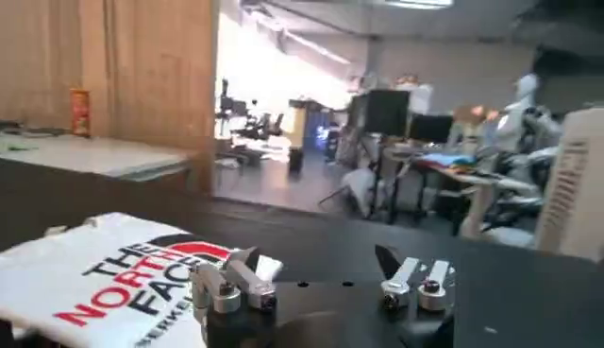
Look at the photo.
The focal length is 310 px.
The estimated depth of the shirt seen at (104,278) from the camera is 33.5cm.
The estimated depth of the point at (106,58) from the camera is 149.3cm.
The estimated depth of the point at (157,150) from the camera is 124.6cm.
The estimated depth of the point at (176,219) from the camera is 57.2cm.
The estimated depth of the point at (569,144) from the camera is 120.7cm.
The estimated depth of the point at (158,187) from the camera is 75.8cm.
